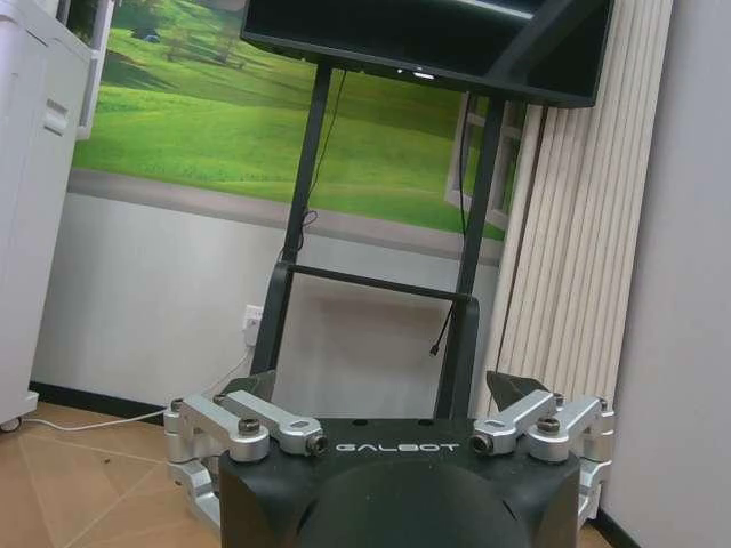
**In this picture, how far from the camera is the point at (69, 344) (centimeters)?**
142.5 cm.

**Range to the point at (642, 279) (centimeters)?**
123.4 cm or so.

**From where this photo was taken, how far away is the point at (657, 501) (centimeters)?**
Around 105.4 cm.

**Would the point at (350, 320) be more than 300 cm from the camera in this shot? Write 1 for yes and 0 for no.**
0

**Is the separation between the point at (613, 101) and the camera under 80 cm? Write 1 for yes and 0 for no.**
0

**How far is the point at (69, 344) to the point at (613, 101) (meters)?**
My estimate is 1.805 m.

